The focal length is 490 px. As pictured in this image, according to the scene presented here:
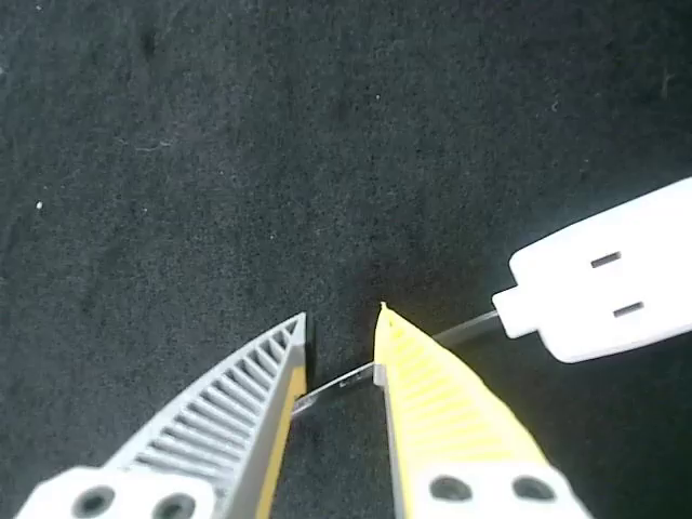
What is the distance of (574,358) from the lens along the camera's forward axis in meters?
0.114

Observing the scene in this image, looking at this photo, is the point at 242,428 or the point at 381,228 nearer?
the point at 242,428

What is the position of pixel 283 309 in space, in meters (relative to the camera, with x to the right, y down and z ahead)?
(-0.015, 0.016, 0.143)

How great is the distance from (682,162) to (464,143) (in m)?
0.052

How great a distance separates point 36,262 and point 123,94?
6.2 cm

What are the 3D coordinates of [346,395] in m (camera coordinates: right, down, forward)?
(0.003, 0.040, 0.140)

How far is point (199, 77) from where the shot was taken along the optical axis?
0.144 m

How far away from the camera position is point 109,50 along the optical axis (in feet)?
0.492

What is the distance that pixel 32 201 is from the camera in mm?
159

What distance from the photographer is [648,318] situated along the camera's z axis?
10.6 centimetres

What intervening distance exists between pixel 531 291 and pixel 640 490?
60 mm

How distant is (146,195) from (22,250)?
49 millimetres

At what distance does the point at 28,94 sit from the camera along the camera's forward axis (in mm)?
157

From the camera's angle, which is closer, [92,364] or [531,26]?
[531,26]

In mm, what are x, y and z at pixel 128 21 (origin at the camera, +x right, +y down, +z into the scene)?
(-62, -70, 148)

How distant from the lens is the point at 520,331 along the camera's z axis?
4.83 inches

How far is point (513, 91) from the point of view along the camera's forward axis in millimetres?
126

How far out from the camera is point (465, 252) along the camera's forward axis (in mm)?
131

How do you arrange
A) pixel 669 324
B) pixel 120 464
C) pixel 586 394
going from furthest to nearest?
pixel 586 394 → pixel 669 324 → pixel 120 464

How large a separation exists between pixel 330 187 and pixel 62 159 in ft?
0.286

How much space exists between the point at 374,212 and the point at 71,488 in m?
0.092

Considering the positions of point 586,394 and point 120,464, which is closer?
point 120,464

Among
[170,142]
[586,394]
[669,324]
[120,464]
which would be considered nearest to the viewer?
[120,464]
